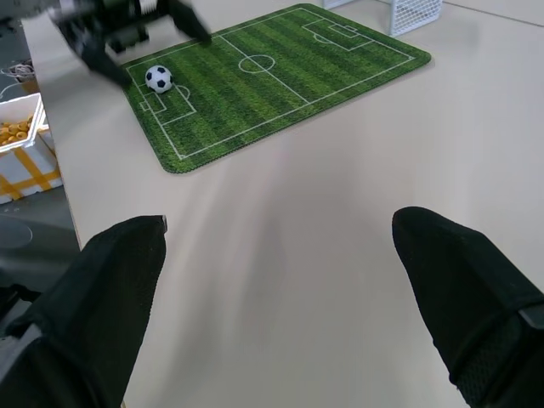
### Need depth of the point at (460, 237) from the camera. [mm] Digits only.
73

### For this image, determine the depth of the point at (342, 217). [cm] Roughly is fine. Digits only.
17

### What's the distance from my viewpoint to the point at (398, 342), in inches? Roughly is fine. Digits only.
5

